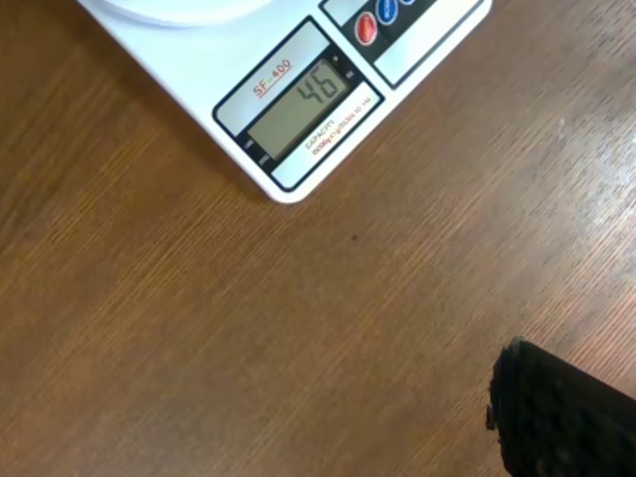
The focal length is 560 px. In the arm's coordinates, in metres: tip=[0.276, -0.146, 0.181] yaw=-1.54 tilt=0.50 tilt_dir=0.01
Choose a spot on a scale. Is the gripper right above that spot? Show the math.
Scale: at (288, 40)
Spot straight below the gripper: (236, 249)
Gap right in the image ≈ 0.025 m
Gap up in the image ≈ 0.103 m
Image right, in the arm's axes = (cos(yaw), sin(yaw)) = (cos(-1.54), sin(-1.54)) = (0.031, -1.000)
Image up, in the arm's axes = (-sin(yaw), cos(yaw)) = (1.000, 0.031)
Move = gap right × image right + gap up × image up = 0.025 × (0.031, -1.000) + 0.103 × (1.000, 0.031) = (0.104, -0.022) m
Target = tip + move = (0.276, -0.146) + (0.104, -0.022) = (0.380, -0.168) m
Distance to move = √(0.104² + (-0.022)²) = 0.106 m
Lined up (within 0.02 m)? 0.106 ≥ 0.02, so no
